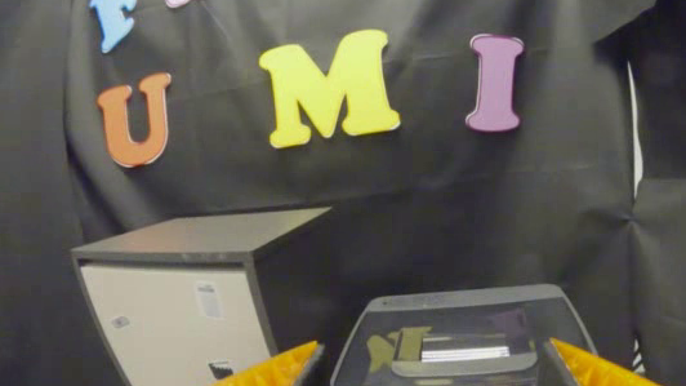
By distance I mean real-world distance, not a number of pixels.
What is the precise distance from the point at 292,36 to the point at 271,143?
1.109ft

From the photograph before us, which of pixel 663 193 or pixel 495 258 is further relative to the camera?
pixel 495 258

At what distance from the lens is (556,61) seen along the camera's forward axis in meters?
0.920

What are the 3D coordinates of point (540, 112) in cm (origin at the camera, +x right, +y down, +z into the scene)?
(50.5, -24.2, 97.3)

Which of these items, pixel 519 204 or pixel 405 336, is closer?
pixel 405 336

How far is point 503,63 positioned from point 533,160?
0.306 m

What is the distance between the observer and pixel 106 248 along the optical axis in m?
0.601

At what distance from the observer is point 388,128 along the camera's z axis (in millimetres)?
1053

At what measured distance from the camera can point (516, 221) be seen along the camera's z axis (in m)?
1.050

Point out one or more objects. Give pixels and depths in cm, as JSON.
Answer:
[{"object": "pale cabinet", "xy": [176, 323], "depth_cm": 54.6}]

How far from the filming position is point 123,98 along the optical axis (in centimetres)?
121.1

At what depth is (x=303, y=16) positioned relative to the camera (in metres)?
1.046

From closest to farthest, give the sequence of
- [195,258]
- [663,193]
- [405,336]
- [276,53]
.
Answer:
[195,258], [405,336], [663,193], [276,53]

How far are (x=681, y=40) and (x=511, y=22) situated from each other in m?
0.474

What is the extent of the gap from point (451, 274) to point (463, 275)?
0.033 meters

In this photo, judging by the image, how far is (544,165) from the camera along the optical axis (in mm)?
987

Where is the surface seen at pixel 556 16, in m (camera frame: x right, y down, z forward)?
(0.535, -0.545, 0.896)

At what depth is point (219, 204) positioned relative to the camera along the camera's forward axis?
120.2 centimetres
